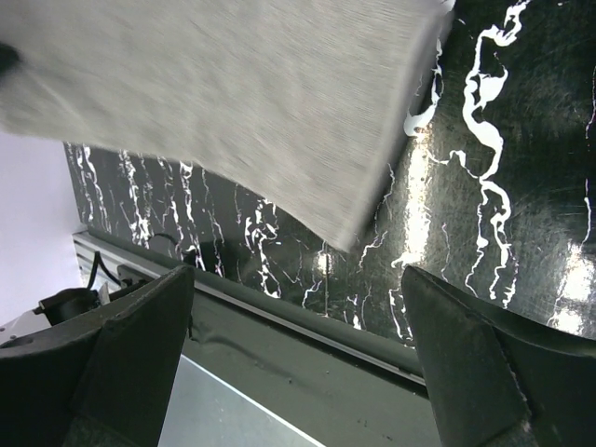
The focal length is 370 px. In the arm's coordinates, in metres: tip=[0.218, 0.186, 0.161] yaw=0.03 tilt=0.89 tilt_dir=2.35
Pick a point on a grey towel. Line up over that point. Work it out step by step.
Grey towel: at (215, 103)
Going straight down, the gripper lands at: (435, 211)
Offset right in the picture ≈ -0.188 m
Offset up in the picture ≈ 0.080 m
Picture right, in the arm's axes = (cos(yaw), sin(yaw)) = (cos(0.03), sin(0.03)) = (1.000, 0.030)
Picture up, in the arm's axes = (-sin(yaw), cos(yaw)) = (-0.030, 1.000)
Move = offset right · picture right + offset up · picture up = -0.188 · (1.000, 0.030) + 0.080 · (-0.030, 1.000) = (-0.190, 0.074) m
Goal = tip + move = (0.218, 0.186) + (-0.190, 0.074) = (0.028, 0.260) m
Length of the move = √((-0.190)² + 0.074²) = 0.204 m
Lined up already (within 0.02 m)? 0.204 ≥ 0.02, so no
